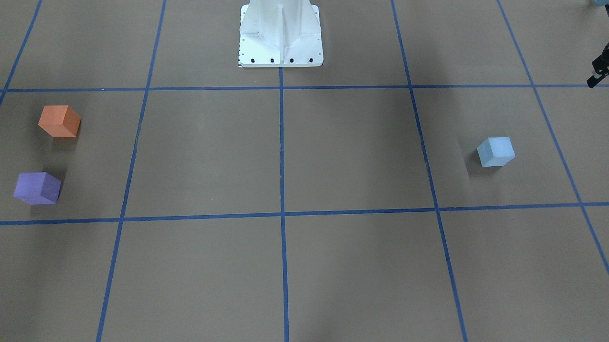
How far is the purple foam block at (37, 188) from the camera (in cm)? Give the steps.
Opposite edges: (37, 172), (37, 204)
Real size ≈ 7.8 cm
Apparent size = 204 - 172 = 32 px
Focal length ≈ 330 px
Distance from the camera = focal length · real size / apparent size = 330 · 7.8 / 32 = 80.4 cm
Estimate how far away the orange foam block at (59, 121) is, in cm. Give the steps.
Opposite edges: (59, 105), (59, 137)
Real size ≈ 8.5 cm
Apparent size = 137 - 105 = 32 px
Distance from the camera = focal length · real size / apparent size = 330 · 8.5 / 32 = 87.7 cm
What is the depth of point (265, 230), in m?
0.815
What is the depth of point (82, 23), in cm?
106.2
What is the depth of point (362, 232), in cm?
82.0
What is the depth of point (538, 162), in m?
0.930
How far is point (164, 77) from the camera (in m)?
0.991
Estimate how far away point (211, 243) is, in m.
0.796
